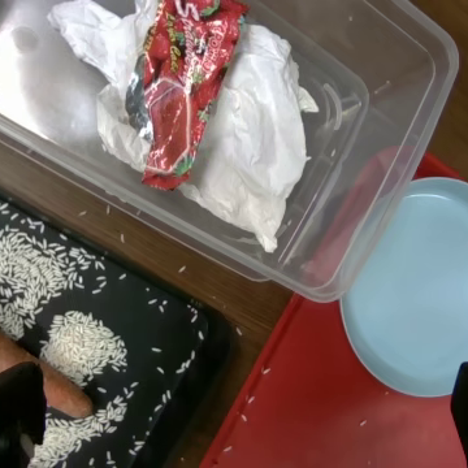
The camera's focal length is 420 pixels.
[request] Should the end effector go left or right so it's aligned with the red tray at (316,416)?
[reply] Right
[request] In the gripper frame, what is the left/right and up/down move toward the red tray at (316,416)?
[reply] Right by 5.4 cm, down by 21.5 cm
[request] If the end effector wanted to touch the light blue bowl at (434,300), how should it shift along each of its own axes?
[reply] Right by 16.2 cm, down by 14.4 cm, forward by 23.9 cm
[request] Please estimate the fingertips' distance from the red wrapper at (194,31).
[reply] Approximately 25.0 cm
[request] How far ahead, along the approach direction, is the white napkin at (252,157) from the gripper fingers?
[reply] Approximately 22.7 cm
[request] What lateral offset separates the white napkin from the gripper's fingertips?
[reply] Right by 0.1 cm
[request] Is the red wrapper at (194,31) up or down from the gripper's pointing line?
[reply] Up
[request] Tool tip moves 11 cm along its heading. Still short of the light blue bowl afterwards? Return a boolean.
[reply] True
